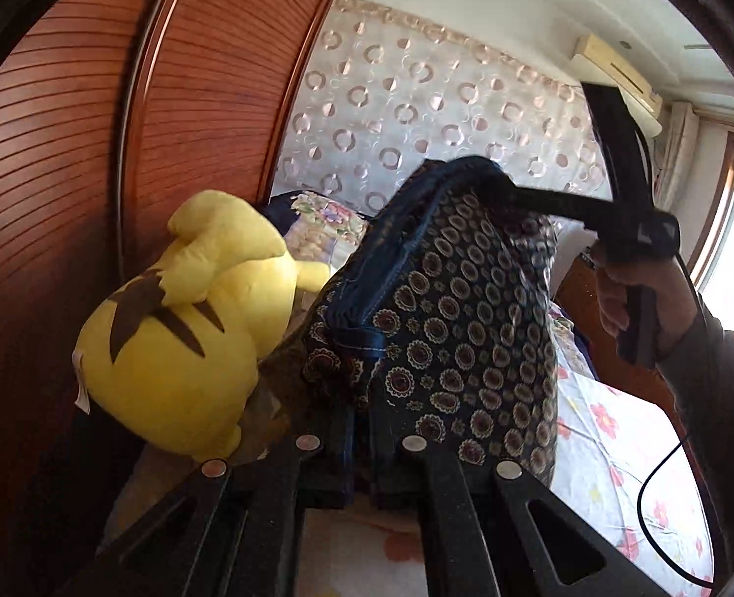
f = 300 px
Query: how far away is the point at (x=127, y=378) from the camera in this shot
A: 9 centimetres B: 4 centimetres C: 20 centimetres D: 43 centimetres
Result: C: 20 centimetres
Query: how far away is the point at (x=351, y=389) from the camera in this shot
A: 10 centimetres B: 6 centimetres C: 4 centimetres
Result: A: 10 centimetres
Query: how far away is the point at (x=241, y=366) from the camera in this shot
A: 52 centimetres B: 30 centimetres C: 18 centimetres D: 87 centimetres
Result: B: 30 centimetres
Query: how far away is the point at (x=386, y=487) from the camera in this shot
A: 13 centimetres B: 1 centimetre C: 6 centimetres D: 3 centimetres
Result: C: 6 centimetres
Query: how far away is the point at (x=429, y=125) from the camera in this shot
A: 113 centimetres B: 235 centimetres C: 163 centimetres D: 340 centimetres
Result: C: 163 centimetres
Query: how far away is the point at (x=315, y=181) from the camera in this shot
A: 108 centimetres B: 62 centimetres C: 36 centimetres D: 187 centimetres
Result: D: 187 centimetres
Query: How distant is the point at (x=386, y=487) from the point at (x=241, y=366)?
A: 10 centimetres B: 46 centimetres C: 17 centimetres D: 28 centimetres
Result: D: 28 centimetres
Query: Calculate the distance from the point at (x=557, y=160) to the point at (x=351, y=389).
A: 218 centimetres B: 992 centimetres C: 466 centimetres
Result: A: 218 centimetres
